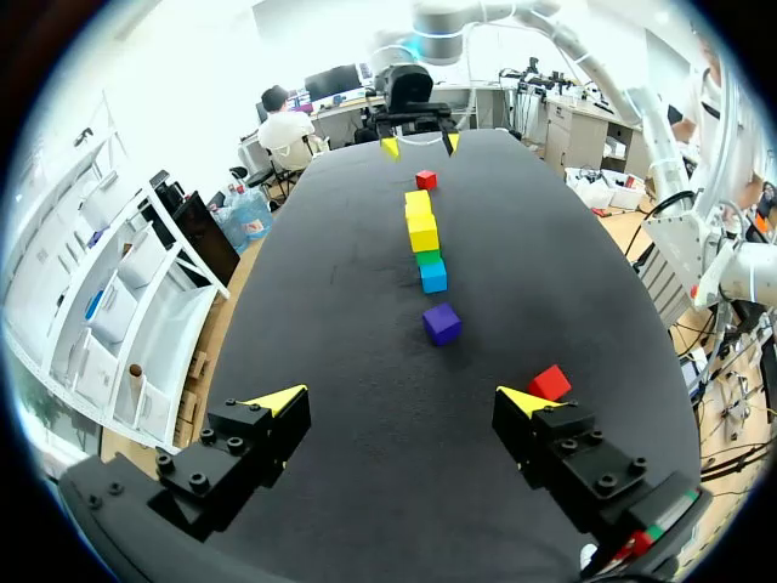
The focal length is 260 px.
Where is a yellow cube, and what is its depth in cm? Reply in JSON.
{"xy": [421, 225], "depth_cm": 27.7}
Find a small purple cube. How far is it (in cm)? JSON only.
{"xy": [441, 321], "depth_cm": 26.8}
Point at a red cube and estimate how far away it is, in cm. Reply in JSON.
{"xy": [549, 385], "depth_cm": 20.3}
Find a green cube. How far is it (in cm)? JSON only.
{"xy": [425, 258], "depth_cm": 31.0}
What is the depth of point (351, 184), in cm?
57.0
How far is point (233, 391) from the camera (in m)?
0.28
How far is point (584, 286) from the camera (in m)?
0.29
